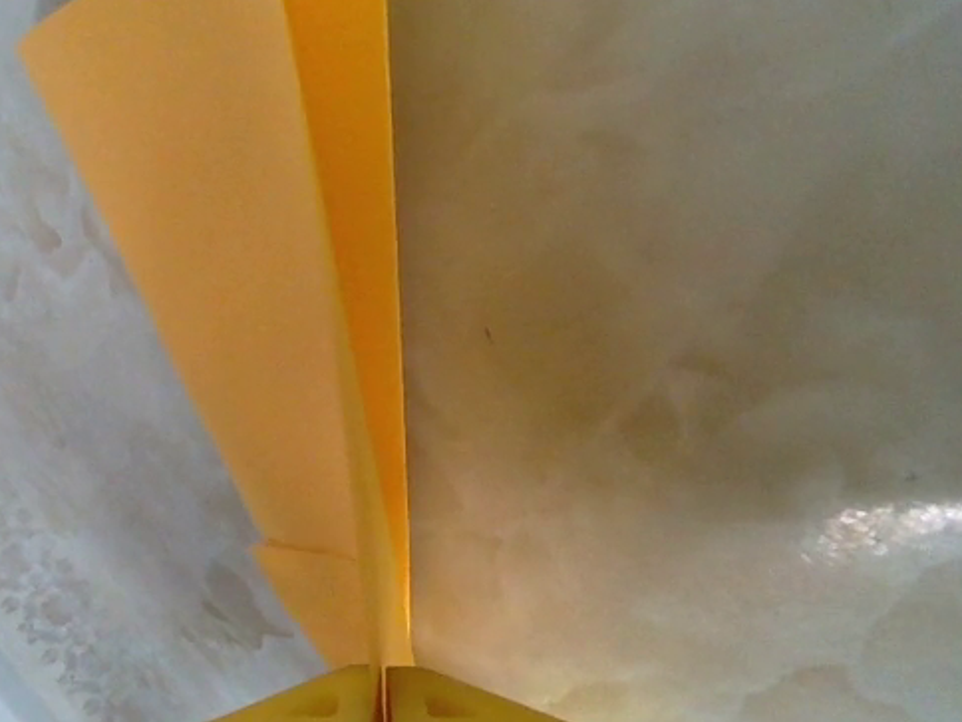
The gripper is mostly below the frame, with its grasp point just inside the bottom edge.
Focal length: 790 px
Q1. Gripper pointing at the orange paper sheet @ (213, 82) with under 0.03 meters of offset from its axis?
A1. no

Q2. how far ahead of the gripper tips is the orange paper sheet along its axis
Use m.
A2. 0.047 meters

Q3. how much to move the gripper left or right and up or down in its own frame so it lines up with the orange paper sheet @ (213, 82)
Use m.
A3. left by 0.023 meters / up by 0.066 meters

